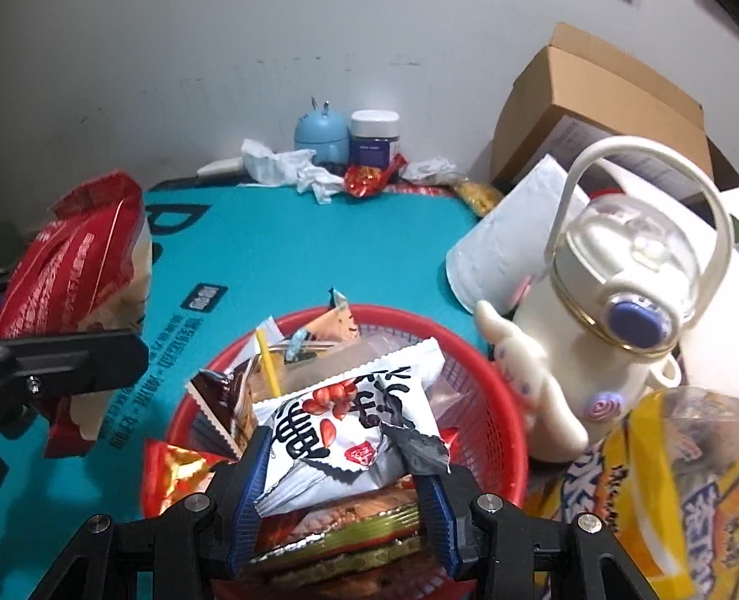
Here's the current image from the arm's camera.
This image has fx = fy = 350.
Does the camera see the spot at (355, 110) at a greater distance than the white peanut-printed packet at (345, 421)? yep
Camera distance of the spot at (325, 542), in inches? approx. 3.4 inches
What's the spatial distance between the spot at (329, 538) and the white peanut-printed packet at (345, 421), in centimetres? approx. 3.8 centimetres
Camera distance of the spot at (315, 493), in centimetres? approx. 8.9 centimetres
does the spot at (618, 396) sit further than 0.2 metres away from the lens nope
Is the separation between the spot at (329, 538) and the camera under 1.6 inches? nope
